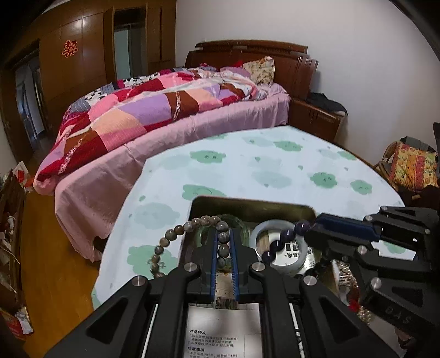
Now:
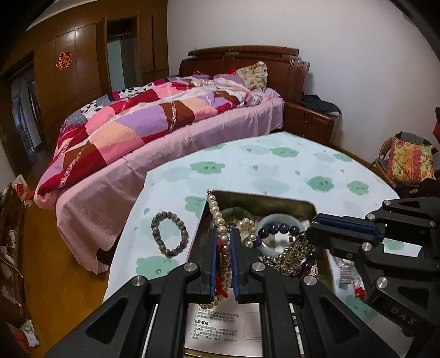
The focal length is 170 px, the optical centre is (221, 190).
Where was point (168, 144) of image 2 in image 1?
[170, 133]
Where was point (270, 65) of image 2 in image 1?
[277, 61]
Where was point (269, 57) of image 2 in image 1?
[277, 53]
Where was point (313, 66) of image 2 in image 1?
[321, 65]
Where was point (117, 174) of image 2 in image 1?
[118, 161]
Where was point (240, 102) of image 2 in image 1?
[245, 95]
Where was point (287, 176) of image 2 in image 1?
[289, 169]
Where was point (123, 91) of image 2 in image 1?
[128, 80]
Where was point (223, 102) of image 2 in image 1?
[229, 95]
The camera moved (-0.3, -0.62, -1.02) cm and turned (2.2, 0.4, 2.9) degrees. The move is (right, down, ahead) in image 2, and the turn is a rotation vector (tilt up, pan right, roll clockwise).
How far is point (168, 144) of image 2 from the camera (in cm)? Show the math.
Match in image 1: (170, 133)
Lens distortion: small
Corrected for the turn = (170, 133) rotated by (-2.2, -0.4, -2.9) degrees = (167, 143)
Disparity in x = 167 − 168 = -1 px, too small to triangulate
Depth ≈ 78.0 cm
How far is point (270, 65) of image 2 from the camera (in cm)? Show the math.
Match in image 1: (277, 61)
Lens distortion: too large to triangulate
Depth ≈ 141.6 cm
